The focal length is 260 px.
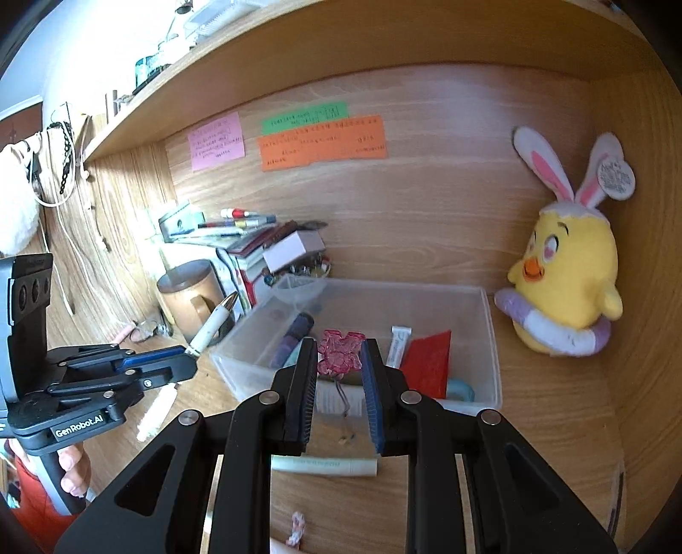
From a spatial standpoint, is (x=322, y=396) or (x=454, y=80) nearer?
(x=322, y=396)

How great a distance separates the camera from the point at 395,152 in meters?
0.324

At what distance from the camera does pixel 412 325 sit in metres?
0.320

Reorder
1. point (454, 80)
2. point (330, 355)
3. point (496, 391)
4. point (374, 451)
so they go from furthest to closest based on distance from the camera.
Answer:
point (454, 80)
point (374, 451)
point (496, 391)
point (330, 355)

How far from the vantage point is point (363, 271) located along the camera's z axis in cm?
43.5

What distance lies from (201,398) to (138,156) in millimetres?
481

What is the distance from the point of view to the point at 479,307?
0.261 meters

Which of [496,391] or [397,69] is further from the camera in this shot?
[397,69]

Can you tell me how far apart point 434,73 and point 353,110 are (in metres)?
0.127

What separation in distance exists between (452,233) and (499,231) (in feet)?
0.239

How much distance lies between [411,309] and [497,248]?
169 mm

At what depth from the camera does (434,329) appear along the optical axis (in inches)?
12.23

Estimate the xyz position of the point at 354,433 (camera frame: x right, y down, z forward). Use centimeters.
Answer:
(1.6, 14.3, 22.1)

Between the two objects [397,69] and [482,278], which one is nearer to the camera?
[397,69]

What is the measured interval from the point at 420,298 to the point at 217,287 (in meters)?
0.279

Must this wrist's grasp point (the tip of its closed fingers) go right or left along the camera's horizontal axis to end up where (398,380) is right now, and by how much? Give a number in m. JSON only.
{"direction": "right", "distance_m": 0.021}

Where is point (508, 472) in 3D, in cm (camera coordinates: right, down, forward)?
(4.1, 4.6, 4.1)

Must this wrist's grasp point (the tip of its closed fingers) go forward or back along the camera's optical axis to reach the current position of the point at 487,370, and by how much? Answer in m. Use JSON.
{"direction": "forward", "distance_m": 0.062}

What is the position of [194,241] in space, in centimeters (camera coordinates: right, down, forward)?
(-22.1, -6.4, 36.5)

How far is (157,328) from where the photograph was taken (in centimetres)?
40.9

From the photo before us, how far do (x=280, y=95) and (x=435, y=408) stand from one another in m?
0.429

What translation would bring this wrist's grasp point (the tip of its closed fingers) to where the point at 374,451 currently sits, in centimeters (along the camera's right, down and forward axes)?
(3.3, 11.6, 7.3)

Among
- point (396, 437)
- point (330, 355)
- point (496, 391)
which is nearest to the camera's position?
point (396, 437)

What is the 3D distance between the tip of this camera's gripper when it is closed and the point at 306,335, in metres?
0.212

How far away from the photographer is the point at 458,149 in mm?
290

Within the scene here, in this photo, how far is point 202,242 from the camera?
1.156 ft

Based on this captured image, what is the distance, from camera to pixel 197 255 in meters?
0.359
